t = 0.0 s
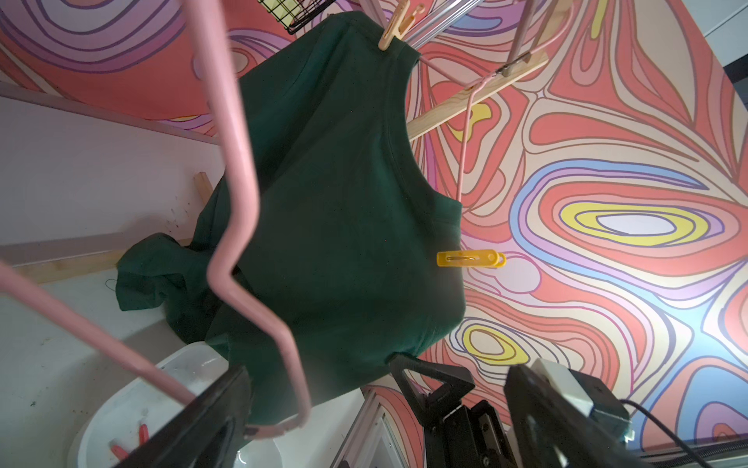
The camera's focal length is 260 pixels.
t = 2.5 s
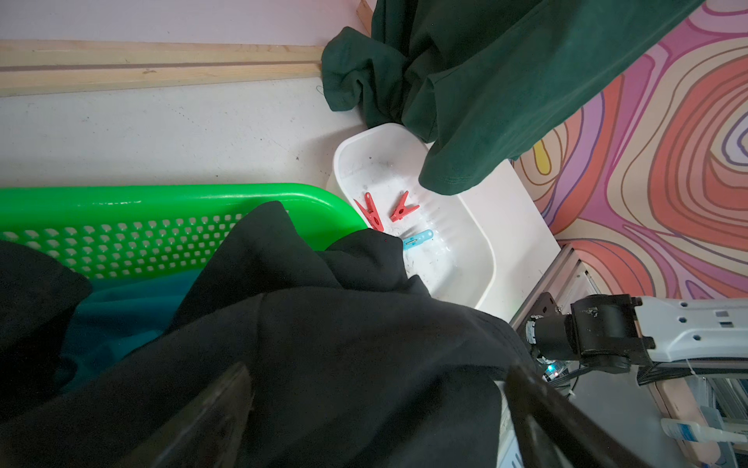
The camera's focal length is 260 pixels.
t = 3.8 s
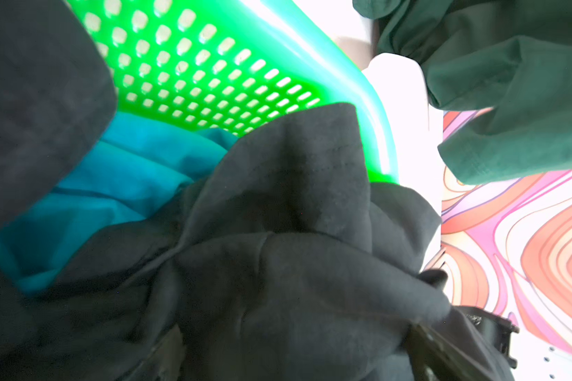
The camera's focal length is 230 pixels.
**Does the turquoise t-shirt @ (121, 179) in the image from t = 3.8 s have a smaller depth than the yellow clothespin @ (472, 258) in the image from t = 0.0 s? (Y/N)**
Y

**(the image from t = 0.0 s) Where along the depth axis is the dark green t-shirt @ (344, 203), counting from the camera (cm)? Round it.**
31 centimeters

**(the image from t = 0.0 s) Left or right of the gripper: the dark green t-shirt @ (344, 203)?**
left

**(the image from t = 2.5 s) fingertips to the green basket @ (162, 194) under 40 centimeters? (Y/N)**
Y

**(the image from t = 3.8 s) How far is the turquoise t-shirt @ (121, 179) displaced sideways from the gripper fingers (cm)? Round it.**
left 7 centimeters

